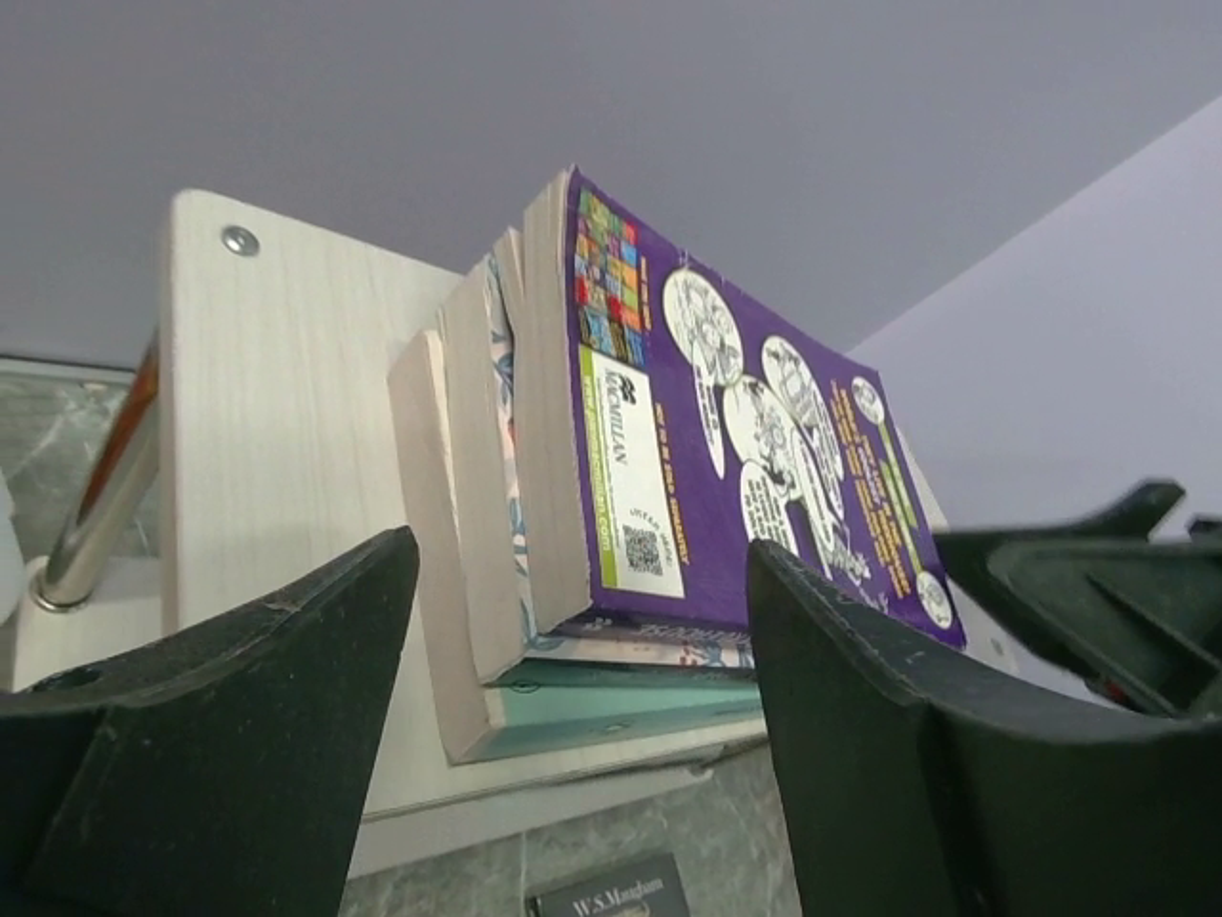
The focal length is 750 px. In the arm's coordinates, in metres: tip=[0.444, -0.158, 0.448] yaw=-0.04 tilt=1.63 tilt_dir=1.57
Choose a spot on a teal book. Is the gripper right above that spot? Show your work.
Teal book: pixel (631, 700)
Where the gripper would land: (386, 697)
Error right in the picture ≈ 0.067 m
Error up in the picture ≈ 0.012 m
Picture right, in the arm's axes = (cos(yaw), sin(yaw)) = (cos(-0.04), sin(-0.04)) = (0.999, -0.040)
Picture up, in the arm's axes = (-sin(yaw), cos(yaw)) = (0.040, 0.999)
Move = error right · picture right + error up · picture up = 0.067 · (0.999, -0.040) + 0.012 · (0.040, 0.999) = (0.067, 0.009) m
New position = tip + move = (0.444, -0.158) + (0.067, 0.009) = (0.511, -0.149) m
Length of the move = √(0.067² + 0.009²) = 0.068 m
Lined up (within 0.02 m)? 0.068 ≥ 0.02, so no
